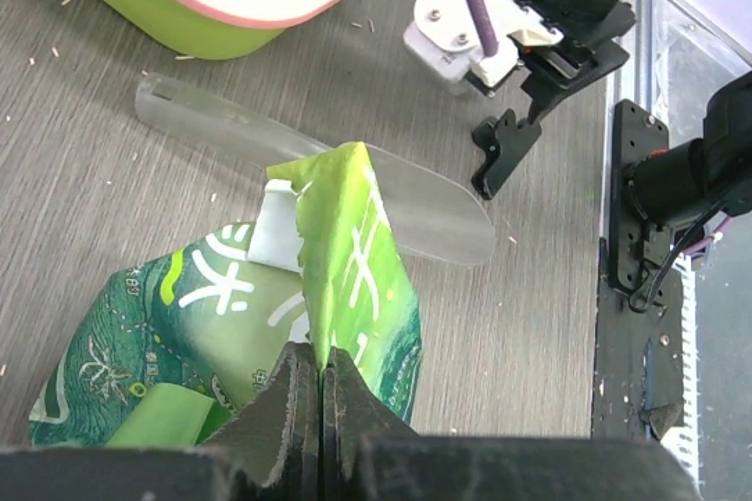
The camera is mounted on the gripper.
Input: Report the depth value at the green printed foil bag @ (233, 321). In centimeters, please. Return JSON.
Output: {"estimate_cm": 16.3}
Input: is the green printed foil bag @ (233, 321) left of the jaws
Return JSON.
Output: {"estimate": true}
